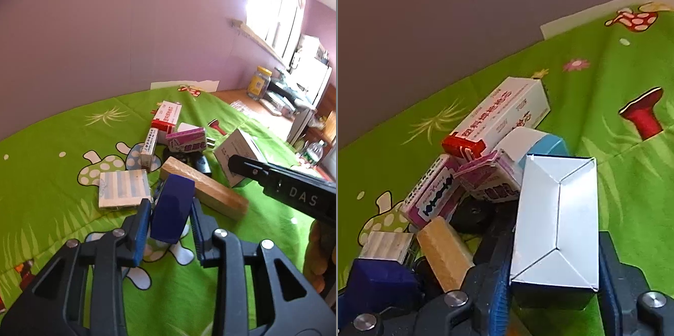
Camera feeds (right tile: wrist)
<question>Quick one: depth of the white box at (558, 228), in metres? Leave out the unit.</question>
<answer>0.100</answer>
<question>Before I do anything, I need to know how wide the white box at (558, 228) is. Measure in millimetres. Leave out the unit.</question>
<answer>27</answer>
